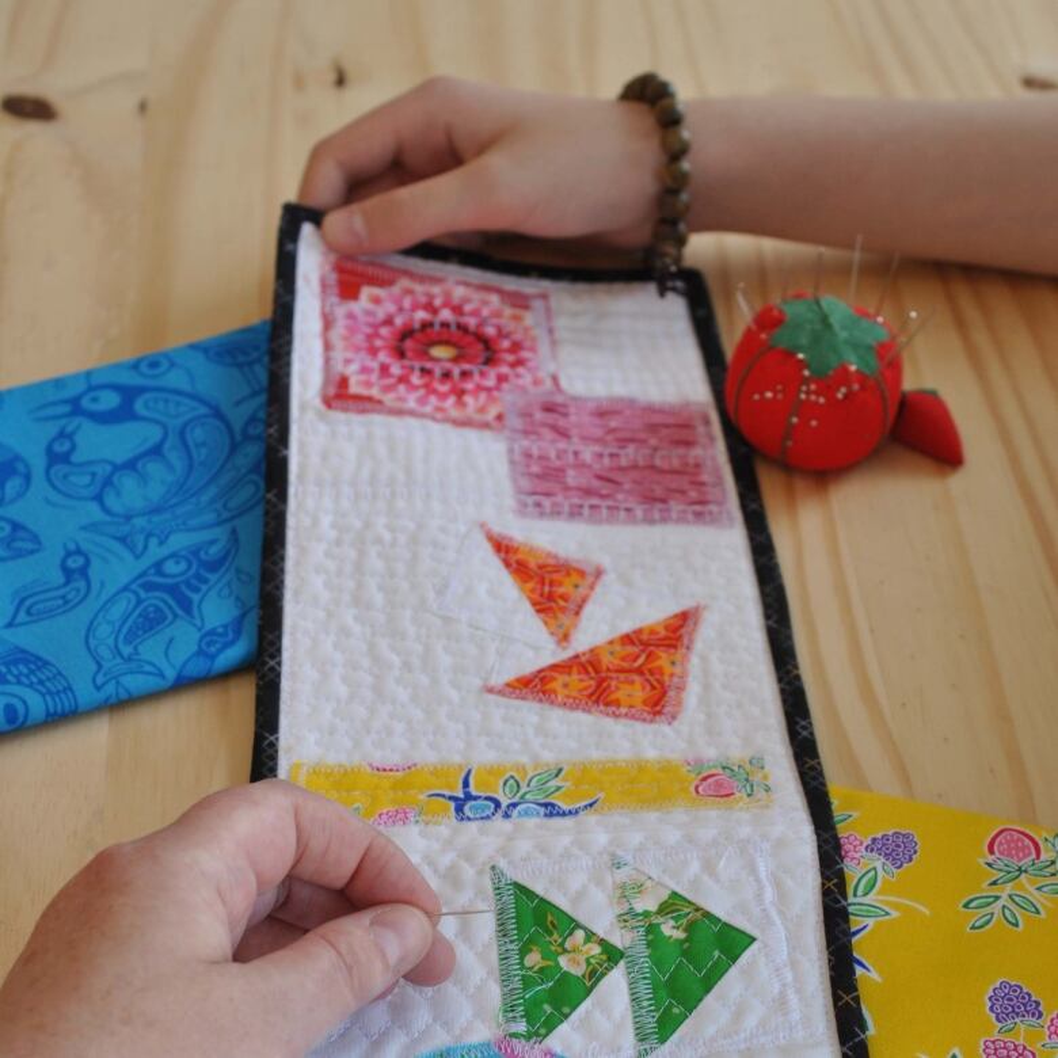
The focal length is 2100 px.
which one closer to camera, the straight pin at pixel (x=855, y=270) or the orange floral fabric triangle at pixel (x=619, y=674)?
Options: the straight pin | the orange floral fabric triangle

the orange floral fabric triangle

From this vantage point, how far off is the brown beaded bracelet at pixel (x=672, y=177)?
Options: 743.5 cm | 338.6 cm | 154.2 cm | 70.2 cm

70.2 cm

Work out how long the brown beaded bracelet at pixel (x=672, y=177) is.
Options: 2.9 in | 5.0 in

2.9 in

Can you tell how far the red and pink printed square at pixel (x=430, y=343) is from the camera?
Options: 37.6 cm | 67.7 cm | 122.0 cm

67.7 cm

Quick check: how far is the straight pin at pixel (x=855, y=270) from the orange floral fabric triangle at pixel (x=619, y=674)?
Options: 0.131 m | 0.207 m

0.207 m

